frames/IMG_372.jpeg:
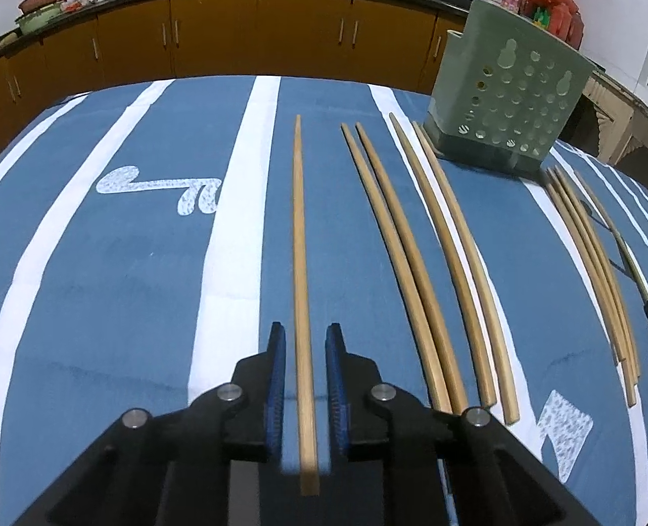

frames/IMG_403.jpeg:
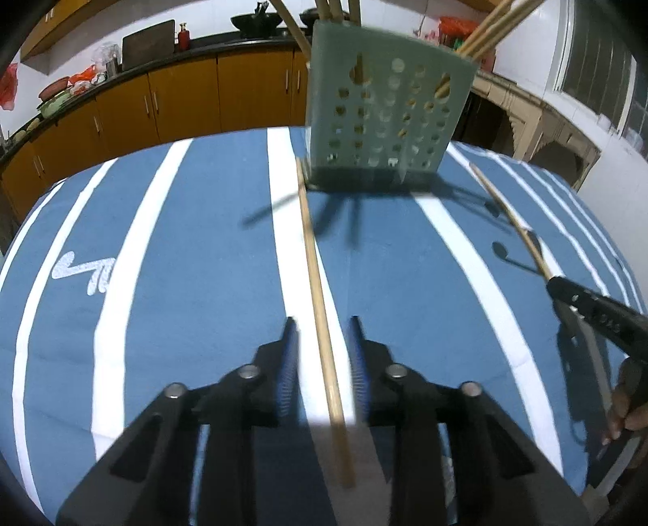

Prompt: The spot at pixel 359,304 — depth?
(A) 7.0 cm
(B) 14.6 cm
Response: B

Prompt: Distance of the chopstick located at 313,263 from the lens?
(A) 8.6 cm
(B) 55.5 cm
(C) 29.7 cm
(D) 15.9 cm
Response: D

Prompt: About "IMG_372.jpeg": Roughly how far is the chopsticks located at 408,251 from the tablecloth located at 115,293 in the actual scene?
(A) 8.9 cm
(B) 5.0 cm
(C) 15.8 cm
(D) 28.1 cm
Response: C

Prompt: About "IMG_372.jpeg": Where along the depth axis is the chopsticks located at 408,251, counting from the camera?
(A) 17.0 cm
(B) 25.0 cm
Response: A

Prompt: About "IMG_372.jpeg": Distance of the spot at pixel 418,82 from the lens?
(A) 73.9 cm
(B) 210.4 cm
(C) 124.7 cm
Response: C

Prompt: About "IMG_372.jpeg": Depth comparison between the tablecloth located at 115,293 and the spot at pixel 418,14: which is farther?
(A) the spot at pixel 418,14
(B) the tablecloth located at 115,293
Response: A

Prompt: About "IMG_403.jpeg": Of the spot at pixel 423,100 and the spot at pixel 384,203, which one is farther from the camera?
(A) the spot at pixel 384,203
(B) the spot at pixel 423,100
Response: A

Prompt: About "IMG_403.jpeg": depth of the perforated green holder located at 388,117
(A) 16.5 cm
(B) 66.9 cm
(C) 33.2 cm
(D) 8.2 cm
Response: A

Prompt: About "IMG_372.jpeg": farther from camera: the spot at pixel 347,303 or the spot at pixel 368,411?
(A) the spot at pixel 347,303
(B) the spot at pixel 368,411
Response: A

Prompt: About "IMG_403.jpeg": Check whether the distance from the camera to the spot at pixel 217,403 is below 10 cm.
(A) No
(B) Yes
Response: B

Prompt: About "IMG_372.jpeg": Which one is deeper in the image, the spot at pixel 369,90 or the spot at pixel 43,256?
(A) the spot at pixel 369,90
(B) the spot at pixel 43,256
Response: A

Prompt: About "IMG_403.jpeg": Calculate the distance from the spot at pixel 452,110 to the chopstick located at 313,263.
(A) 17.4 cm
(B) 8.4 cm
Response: A

